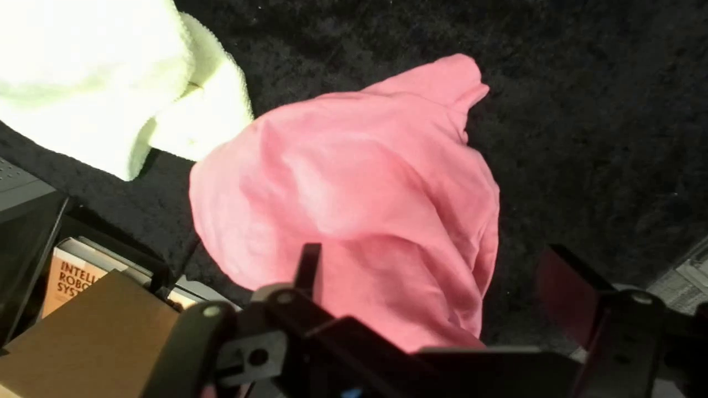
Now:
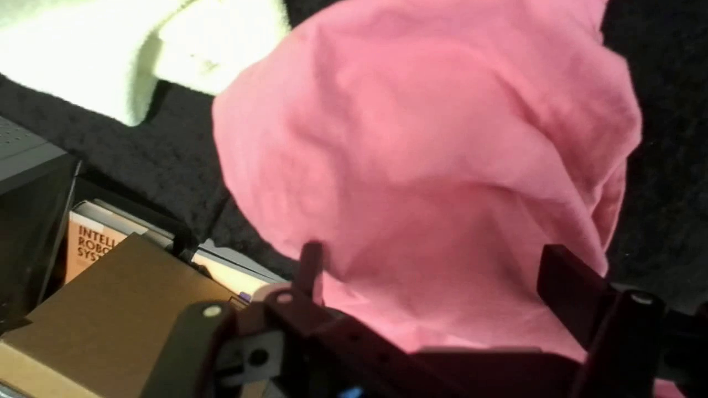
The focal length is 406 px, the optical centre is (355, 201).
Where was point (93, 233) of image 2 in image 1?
[74, 269]
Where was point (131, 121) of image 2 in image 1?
[127, 178]
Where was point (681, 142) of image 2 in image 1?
[536, 208]
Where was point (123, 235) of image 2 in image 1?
[103, 272]
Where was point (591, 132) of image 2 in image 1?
[464, 201]
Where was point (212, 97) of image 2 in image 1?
[193, 163]
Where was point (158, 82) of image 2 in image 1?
[151, 149]
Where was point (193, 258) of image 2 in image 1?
[170, 296]
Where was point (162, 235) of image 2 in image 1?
[141, 272]
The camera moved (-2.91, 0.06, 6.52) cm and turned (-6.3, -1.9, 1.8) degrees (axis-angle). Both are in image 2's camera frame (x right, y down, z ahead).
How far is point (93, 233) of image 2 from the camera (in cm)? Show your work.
In image 1: (74, 269)
Lens distortion: small
With the camera's turn undone = (74, 269) rotated by (6.3, 1.9, -1.8) degrees = (98, 231)
Shift in x = 98 − 93 = 5 px, too small to triangulate
Depth by eye ≈ 76.8 cm
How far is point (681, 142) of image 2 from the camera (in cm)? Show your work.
In image 1: (536, 208)
Lens distortion: small
With the camera's turn undone = (536, 208) rotated by (6.3, 1.9, -1.8) degrees = (553, 157)
Shift in x = 553 − 681 = -128 px
Pixels from centre = 553 − 355 = 198 px
Depth = (focal length × move right − pixels from centre × move ahead) ÷ shift = (406 × (-2.91) − 198 × 6.52) ÷ (-128) = (-1181.46 − 1290.96) ÷ (-128) = -2472.42 ÷ (-128) = 19.3 cm
